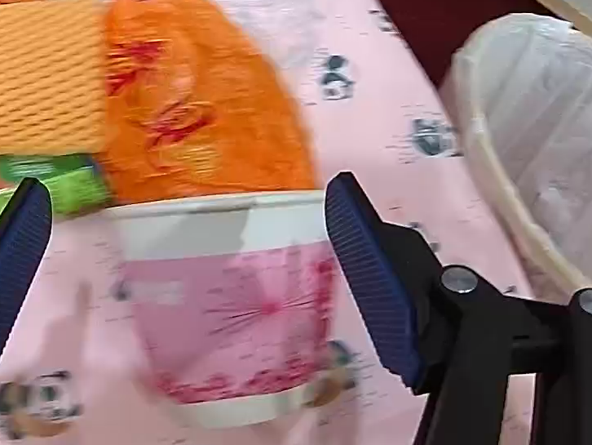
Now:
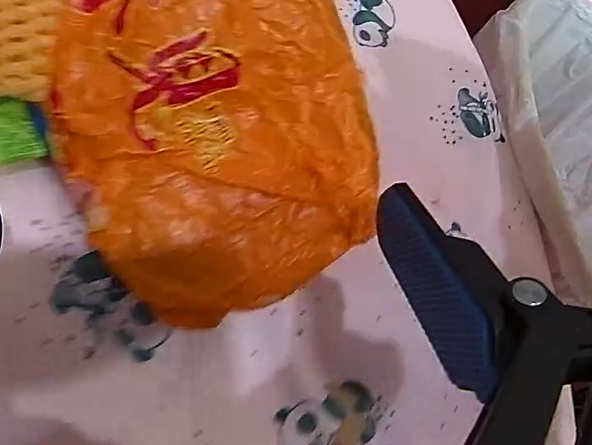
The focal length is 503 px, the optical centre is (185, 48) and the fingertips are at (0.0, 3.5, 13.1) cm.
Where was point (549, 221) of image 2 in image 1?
[503, 214]
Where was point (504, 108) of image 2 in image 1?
[460, 129]
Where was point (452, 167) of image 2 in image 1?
[407, 181]
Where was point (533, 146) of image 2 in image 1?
[483, 156]
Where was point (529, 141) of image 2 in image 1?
[478, 153]
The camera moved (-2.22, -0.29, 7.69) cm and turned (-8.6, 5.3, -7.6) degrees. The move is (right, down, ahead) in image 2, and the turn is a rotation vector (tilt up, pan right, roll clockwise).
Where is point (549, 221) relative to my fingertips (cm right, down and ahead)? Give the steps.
In image 1: (503, 214)
Lens distortion: too large to triangulate
Estimated depth ≈ 17.1 cm
Right of the camera ≈ 16.2 cm
Down from the camera ≈ 7.7 cm
From the fingertips = (right, down, depth) - fingertips = (16.2, 7.7, 17.1) - (0.0, 3.5, 13.1) = (16.2, 4.2, 4.0) cm
Between the fingers? no
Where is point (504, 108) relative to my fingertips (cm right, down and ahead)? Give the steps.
In image 1: (460, 129)
Lens distortion: too large to triangulate
Estimated depth ≈ 20.8 cm
Right of the camera ≈ 15.5 cm
Down from the camera ≈ 2.9 cm
From the fingertips = (right, down, depth) - fingertips = (15.5, 2.9, 20.8) - (0.0, 3.5, 13.1) = (15.5, -0.6, 7.7) cm
Between the fingers? no
